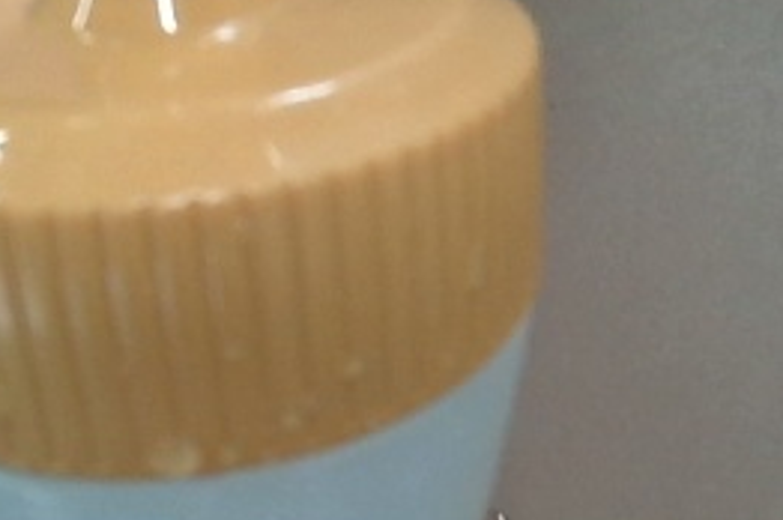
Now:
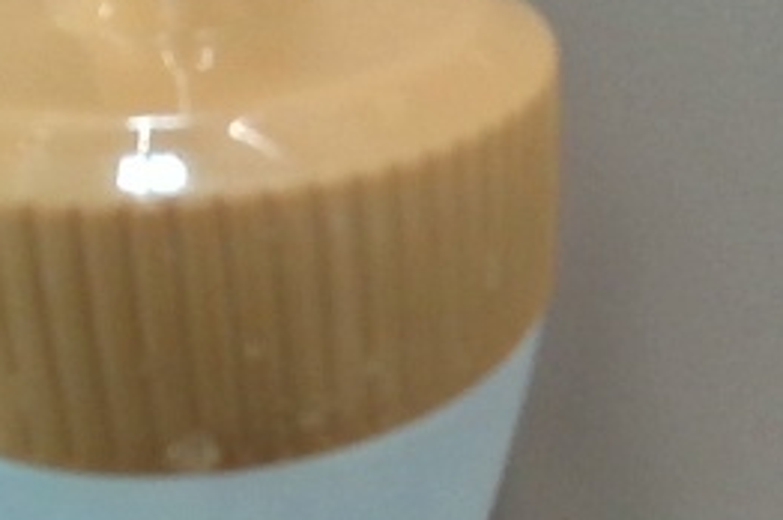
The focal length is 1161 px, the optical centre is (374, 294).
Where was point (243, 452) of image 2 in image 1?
moved
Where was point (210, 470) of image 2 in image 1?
moved
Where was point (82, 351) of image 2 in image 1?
moved
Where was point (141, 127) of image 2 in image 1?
moved
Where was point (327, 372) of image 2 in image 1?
moved
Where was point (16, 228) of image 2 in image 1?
moved
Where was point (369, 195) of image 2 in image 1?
moved
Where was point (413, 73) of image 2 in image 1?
moved
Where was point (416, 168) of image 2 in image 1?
moved
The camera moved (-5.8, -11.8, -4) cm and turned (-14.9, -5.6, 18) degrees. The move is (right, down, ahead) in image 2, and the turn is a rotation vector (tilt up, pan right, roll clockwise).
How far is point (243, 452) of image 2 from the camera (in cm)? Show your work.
Match in image 1: it moved, so can't triangulate
Depth ≈ 8.7 cm
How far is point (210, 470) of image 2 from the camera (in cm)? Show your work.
Match in image 1: it moved, so can't triangulate
Depth ≈ 8.6 cm
